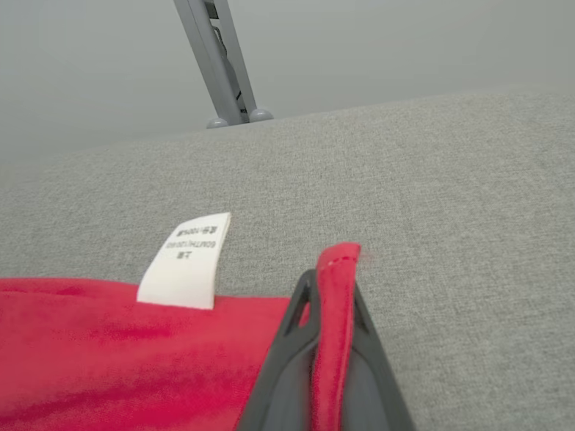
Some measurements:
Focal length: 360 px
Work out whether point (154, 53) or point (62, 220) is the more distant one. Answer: Point (154, 53).
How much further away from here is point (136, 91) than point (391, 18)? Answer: 3.5 inches, approximately.
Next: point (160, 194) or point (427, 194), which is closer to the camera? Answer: Point (427, 194) is nearer the lens.
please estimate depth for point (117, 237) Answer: About 8.7 inches.
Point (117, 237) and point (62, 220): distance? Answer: Around 2.2 inches, point to point.
